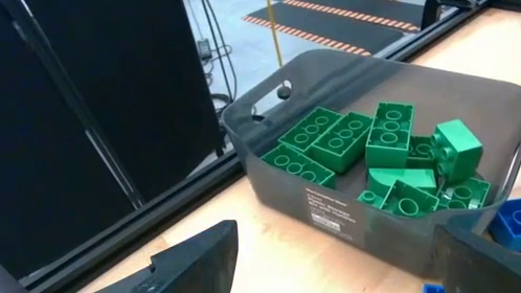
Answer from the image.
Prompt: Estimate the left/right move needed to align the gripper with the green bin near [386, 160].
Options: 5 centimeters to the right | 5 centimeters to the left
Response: 5 centimeters to the right

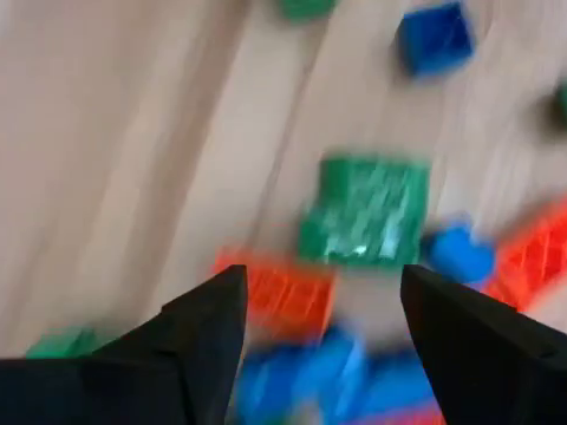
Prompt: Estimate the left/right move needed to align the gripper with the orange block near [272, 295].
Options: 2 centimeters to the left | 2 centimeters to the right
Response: 2 centimeters to the left

